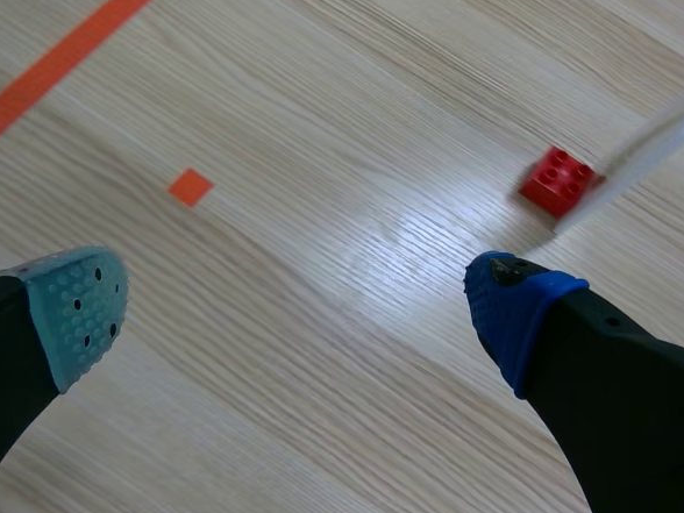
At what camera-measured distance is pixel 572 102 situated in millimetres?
348

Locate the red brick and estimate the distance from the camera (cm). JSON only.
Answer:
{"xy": [560, 182], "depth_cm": 30.1}

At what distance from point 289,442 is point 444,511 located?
3.75 inches

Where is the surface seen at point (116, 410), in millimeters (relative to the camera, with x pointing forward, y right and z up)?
(234, -117, -80)

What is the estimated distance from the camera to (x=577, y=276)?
1.023 feet

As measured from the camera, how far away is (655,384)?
0.215 feet

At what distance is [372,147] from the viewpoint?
12.06 inches

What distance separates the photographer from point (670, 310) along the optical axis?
1.021 feet

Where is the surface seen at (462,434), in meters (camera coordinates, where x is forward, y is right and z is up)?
(0.265, 0.070, -0.104)

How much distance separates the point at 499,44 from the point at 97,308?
0.35m

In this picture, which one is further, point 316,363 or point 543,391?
point 316,363

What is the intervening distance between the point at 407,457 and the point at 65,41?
0.33 meters

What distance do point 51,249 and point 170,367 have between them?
0.09 metres

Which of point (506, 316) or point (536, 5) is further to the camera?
point (536, 5)

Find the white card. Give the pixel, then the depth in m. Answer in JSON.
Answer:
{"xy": [646, 154], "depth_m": 0.235}

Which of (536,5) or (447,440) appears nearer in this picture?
(447,440)

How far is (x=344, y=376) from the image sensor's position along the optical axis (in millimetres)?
262

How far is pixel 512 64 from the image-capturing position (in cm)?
34.8

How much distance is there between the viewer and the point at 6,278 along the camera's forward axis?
0.281 feet
